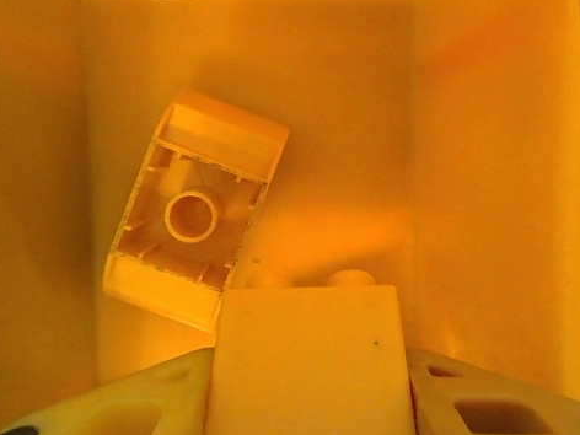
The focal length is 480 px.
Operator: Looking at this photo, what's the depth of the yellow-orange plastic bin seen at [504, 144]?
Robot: Approx. 3.7 in.
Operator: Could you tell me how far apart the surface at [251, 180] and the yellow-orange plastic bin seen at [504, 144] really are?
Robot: Approx. 2.4 in.
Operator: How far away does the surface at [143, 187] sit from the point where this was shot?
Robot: Approx. 4.8 in.
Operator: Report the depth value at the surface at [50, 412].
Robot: Approx. 2.8 in.
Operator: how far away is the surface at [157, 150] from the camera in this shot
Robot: Approx. 4.8 in.
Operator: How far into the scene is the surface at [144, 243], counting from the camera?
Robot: Approx. 5.1 in.
